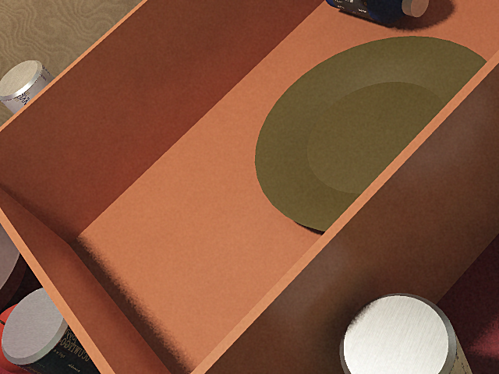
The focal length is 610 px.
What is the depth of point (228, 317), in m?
0.581
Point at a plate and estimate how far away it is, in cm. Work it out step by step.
Pixel: (354, 121)
Opposite edges: (269, 199), (424, 36)
Apparent size = √((424 - 269)² + (199 - 36)²) = 225 px
Real size ≈ 24.9 cm
Distance from the camera = focal length · real size / apparent size = 610 · 24.9 / 225 = 67.5 cm
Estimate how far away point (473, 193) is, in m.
0.462
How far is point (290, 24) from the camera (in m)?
0.800
